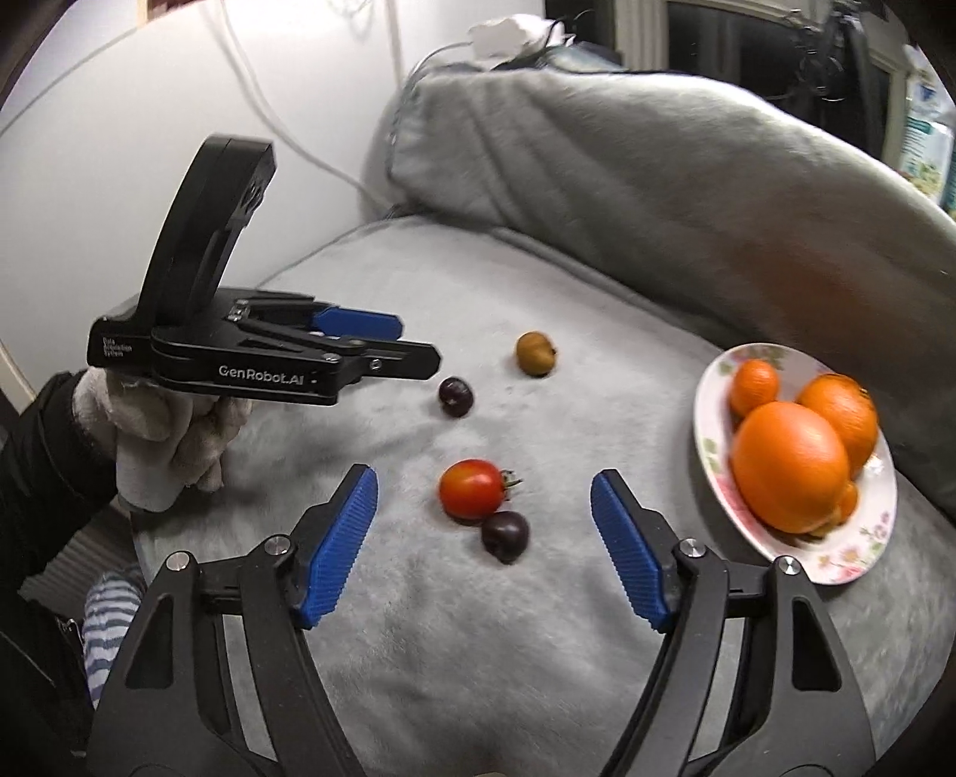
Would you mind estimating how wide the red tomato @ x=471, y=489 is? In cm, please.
About 3.2 cm.
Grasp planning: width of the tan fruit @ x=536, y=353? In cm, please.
About 2.8 cm.
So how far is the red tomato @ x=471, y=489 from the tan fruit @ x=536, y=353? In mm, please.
About 105 mm.
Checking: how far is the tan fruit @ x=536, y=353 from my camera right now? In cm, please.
About 23.8 cm.
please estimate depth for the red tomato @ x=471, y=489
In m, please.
About 0.170 m.
